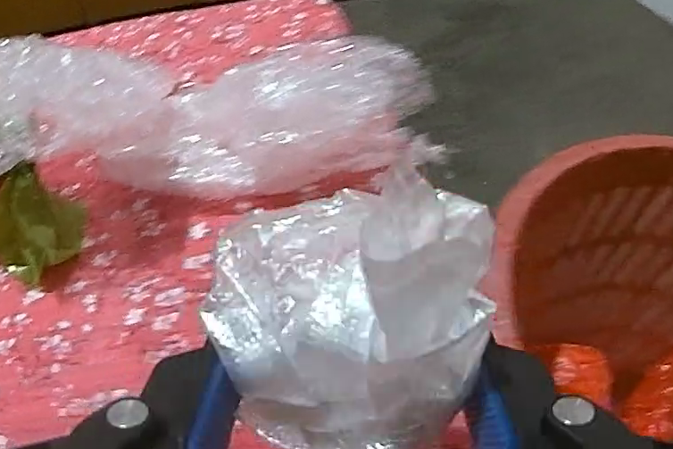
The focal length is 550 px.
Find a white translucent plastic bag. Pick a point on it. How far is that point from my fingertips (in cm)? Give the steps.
Where the fingertips would meet: pixel (356, 326), depth ≈ 12.9 cm
White translucent plastic bag: pixel (346, 316), depth ≈ 8.7 cm
Ahead = object depth - fingertip depth = 8.7 - 12.9 = -4.2 cm
Right of the fingertips ≈ -0.2 cm
Down from the fingertips ≈ -1.4 cm
Distance = sqrt(ahead^2 + right^2 + down^2) = sqrt((-4.2)^2 + (-0.2)^2 + (-1.4)^2) = 4.4 cm
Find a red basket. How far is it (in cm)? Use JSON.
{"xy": [634, 247], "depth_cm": 35.5}
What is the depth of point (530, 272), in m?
0.31
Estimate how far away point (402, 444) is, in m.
0.10
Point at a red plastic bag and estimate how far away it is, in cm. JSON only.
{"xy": [654, 409], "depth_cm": 35.4}
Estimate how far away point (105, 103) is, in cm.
23.5
